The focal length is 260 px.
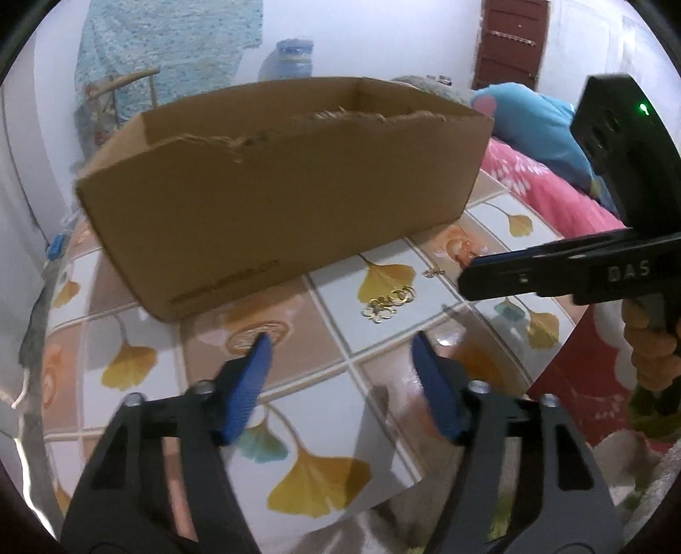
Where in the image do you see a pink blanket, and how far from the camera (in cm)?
(549,192), 29.7 cm

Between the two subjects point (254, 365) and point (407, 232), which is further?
point (407, 232)

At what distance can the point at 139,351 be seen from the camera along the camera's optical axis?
0.421 feet

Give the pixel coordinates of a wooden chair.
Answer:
[127,79]

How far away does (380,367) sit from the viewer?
0.461ft

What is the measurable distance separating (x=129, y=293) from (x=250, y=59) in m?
1.856

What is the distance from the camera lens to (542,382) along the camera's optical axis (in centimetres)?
12.8

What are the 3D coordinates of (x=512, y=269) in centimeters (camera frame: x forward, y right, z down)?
(11.1, 8.5, -0.1)

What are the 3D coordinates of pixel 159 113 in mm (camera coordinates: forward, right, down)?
(197, -203, -175)

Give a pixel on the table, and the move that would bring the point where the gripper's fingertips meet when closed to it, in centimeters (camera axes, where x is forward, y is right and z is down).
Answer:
(136,333), offset (0.6, -14.3, 0.8)

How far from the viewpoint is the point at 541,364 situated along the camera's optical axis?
139 mm

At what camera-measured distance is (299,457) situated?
10.2 centimetres

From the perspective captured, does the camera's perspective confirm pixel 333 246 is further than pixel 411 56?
No

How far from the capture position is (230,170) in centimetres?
10.3

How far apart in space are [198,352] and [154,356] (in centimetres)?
3.4

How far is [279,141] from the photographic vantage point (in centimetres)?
10.6

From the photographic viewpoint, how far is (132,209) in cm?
8.7

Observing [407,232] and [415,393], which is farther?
[407,232]

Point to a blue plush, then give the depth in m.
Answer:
[536, 124], 0.350 m

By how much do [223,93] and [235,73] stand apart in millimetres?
1627

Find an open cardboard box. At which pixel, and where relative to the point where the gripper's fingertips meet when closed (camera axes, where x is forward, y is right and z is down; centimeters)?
[277, 205], offset (0.1, -3.4, -7.0)

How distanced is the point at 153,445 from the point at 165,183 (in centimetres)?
10.1
